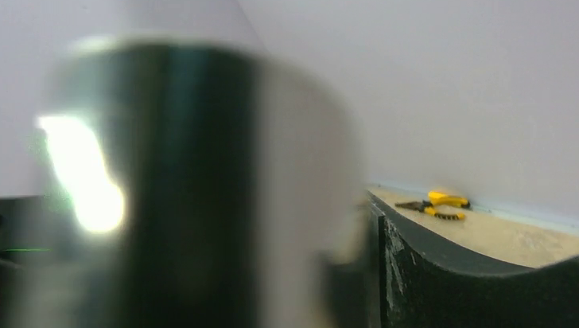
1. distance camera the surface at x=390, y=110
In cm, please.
71.5 centimeters
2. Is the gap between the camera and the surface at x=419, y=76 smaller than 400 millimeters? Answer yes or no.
no
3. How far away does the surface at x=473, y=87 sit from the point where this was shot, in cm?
55.6 centimeters
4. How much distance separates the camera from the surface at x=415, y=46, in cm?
57.4 centimeters
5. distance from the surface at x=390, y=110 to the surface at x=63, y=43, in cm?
62.4 centimeters
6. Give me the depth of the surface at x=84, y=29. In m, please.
0.613 meters
